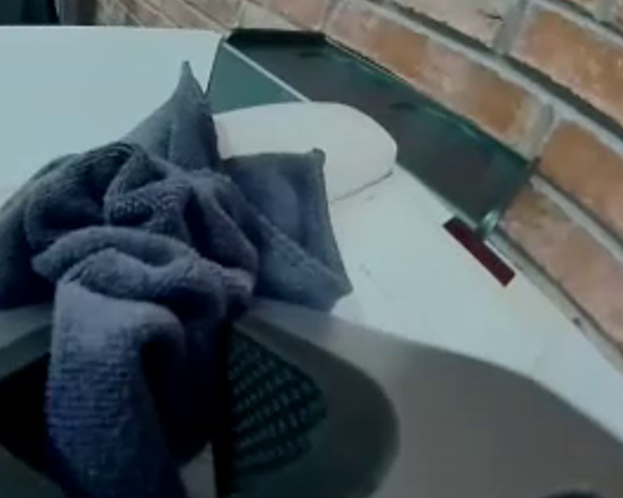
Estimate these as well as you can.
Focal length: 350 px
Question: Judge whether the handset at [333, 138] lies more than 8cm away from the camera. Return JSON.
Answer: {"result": true}

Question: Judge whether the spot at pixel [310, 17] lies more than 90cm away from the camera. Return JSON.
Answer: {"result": false}

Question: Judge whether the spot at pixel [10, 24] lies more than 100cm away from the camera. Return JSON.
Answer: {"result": false}

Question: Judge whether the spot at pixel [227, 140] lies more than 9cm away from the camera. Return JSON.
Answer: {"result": true}

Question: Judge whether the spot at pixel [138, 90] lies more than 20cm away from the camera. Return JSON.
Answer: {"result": true}

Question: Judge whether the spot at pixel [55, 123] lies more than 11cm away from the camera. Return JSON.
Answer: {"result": true}

